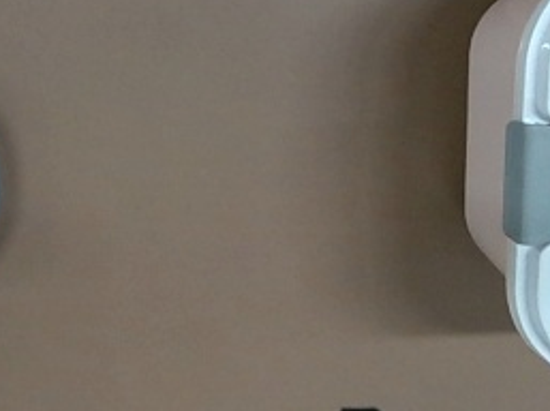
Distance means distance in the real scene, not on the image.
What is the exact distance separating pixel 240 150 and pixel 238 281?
9.5cm

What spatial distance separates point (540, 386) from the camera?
66.7 centimetres

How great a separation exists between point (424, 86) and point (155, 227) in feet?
0.69

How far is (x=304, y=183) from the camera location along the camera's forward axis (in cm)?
59.2

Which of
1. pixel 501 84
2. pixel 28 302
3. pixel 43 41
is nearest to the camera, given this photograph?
pixel 501 84

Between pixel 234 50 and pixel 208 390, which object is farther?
pixel 208 390

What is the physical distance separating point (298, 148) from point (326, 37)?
7.9 centimetres

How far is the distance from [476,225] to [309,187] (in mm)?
113

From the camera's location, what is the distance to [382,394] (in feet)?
2.13

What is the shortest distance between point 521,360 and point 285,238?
0.20m

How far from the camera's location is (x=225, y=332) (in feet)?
2.02

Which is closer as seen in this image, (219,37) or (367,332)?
(219,37)

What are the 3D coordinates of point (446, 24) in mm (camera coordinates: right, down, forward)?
(116, -124, 577)

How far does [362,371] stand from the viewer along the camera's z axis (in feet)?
2.10

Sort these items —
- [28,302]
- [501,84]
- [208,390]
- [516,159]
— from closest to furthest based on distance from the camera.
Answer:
[516,159] → [501,84] → [28,302] → [208,390]

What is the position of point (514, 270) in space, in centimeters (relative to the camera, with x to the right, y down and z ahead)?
(12.6, 3.3, 47.0)

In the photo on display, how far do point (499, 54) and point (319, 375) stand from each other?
0.27 m

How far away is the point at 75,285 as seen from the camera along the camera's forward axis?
1.921 feet

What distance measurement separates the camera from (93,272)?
58.5 cm

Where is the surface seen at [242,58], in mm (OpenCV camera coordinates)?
(-22, -100, 560)

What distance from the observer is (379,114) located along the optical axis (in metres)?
0.59

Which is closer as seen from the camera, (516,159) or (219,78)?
(516,159)

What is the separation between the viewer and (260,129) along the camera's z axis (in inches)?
22.68
